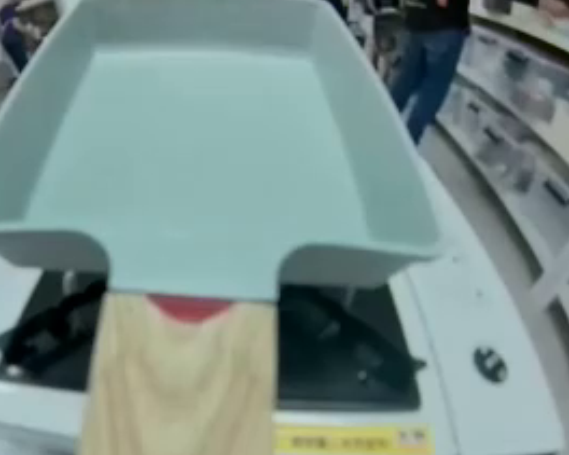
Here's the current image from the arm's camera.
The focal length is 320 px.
Find the distance between pixel (460, 233) and pixel (449, 445). Report lengths in centimetres. Answer: Straight line: 15.9 centimetres.
What's the 3D distance pixel (330, 438) to pixel (453, 406)? Report lengths in centimetres. Answer: ~6.3 centimetres
what depth is pixel (417, 113) at
Report lengths in centimetres. Answer: I'd say 211.9 centimetres.
